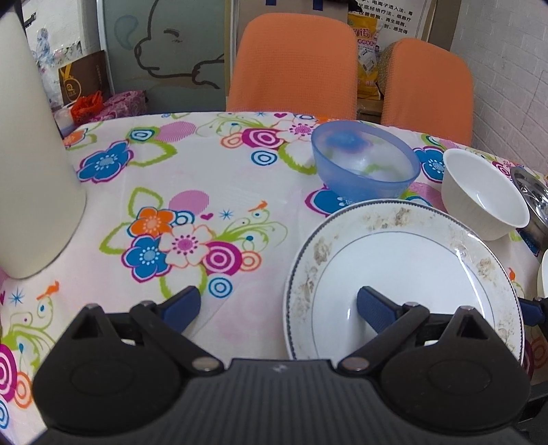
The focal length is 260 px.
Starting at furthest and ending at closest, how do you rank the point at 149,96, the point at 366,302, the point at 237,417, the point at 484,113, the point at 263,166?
1. the point at 149,96
2. the point at 484,113
3. the point at 263,166
4. the point at 366,302
5. the point at 237,417

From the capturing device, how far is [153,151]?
0.851 ft

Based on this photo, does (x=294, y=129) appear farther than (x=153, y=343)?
Yes

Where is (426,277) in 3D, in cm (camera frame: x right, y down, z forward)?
(10.7, 3.8, 16.7)

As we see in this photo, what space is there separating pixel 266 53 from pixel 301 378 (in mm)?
775

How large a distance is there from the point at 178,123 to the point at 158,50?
113.2cm

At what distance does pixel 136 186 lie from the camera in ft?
0.718

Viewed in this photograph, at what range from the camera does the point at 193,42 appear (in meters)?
0.961

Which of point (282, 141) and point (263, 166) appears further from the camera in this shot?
point (282, 141)

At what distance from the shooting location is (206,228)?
191 mm

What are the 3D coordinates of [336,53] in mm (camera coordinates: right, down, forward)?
(152, -493, 588)

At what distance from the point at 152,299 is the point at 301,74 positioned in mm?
702

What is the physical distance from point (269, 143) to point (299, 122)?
0.235 feet

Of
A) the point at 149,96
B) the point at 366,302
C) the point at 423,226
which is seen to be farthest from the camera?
the point at 149,96

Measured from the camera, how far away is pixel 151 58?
3.256 ft

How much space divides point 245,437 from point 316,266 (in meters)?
0.121

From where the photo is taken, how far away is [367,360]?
62 mm

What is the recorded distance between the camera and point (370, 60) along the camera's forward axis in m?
0.892

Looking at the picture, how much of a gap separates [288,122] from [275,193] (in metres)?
0.144

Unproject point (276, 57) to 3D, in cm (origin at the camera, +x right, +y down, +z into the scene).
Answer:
(-1.8, -48.7, 61.5)

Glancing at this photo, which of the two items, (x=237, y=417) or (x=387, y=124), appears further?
(x=387, y=124)

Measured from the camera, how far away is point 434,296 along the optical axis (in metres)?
0.158

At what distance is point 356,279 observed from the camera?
0.164 meters
